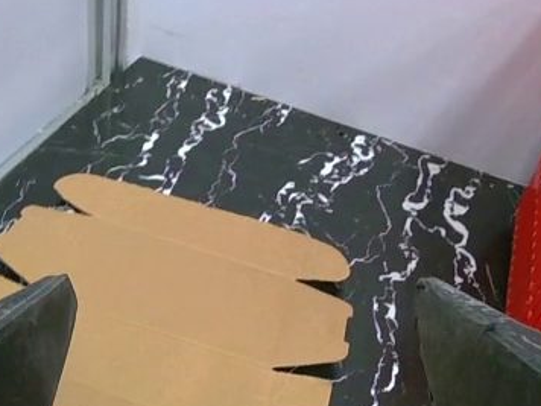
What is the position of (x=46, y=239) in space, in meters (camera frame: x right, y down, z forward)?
(-0.168, 0.027, 0.437)

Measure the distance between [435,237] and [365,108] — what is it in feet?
0.56

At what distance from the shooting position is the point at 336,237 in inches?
20.13

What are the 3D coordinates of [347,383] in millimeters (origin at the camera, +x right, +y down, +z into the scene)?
(52, 123, 403)

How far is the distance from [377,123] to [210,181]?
0.687 feet

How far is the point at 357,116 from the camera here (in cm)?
64.2

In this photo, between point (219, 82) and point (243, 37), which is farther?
point (219, 82)

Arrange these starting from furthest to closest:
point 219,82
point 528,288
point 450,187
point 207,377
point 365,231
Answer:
point 219,82 > point 450,187 > point 365,231 > point 528,288 > point 207,377

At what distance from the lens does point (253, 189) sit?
0.54 meters

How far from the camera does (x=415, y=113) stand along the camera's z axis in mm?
621

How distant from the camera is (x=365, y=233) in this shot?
0.52 m

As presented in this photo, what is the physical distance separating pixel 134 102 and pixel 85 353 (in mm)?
304

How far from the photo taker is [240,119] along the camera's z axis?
0.62 m

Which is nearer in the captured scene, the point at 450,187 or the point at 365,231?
the point at 365,231

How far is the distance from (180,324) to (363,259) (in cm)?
17.2

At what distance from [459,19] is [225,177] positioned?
0.26 meters

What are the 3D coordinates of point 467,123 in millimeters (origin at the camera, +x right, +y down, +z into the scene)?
(199, -80, 609)

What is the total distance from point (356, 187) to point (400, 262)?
0.315 feet

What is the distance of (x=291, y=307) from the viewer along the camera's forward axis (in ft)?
1.43

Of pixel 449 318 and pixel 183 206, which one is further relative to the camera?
pixel 183 206

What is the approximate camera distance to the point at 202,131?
59.0cm

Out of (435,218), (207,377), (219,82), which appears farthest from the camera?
(219,82)

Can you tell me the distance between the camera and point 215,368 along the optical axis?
38.5 cm
